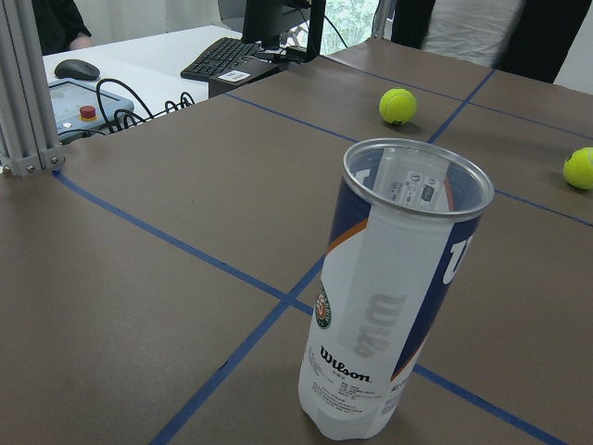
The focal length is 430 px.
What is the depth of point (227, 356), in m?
0.365
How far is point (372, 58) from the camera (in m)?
1.204
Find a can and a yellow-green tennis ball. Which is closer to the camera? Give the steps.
Can: pixel (385, 247), depth ≈ 21.0 cm
Yellow-green tennis ball: pixel (579, 162), depth ≈ 68.8 cm
Compare the depths: 21.0 < 68.8
Closer to the camera: can
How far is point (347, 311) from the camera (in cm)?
24.2
